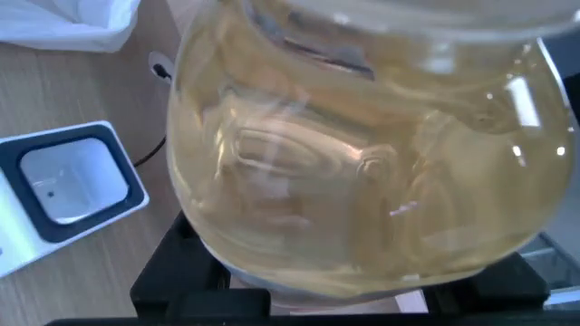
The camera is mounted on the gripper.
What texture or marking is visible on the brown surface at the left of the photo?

A faint wood-like grain

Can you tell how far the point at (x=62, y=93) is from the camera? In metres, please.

0.327 m.

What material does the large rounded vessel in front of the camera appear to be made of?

The vessel appears to be made of clear glass or a similar transparent material.

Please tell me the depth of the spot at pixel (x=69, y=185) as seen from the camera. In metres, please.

0.240 m.

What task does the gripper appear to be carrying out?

The gripper appears to be holding or moving a rounded vessel of pale yellow liquid.

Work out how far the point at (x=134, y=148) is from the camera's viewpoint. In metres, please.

0.386 m.

